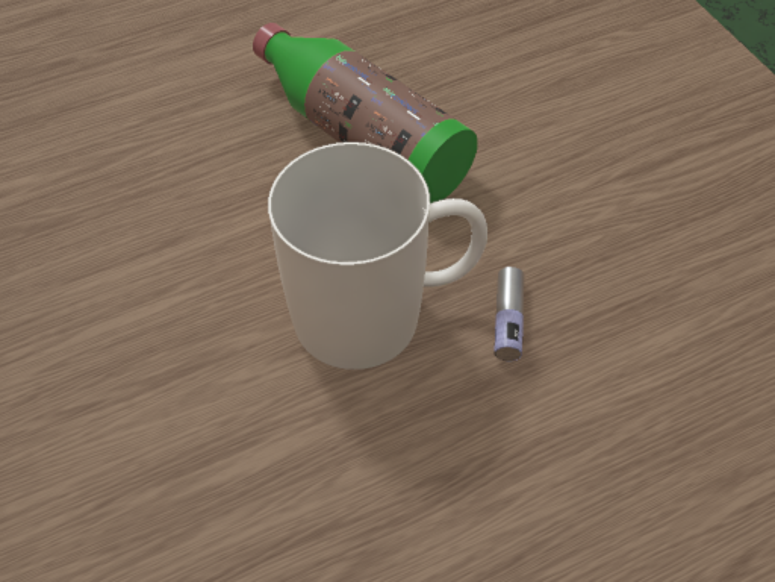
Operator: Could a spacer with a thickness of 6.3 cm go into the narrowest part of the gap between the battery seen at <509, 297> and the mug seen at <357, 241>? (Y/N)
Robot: N.
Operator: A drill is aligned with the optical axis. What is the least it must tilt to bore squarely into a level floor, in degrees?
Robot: Roughly 36 deg.
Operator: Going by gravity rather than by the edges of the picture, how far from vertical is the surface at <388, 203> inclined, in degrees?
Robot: Roughly 1 deg.
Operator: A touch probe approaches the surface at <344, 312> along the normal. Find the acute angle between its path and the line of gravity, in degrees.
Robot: Roughly 89 deg.
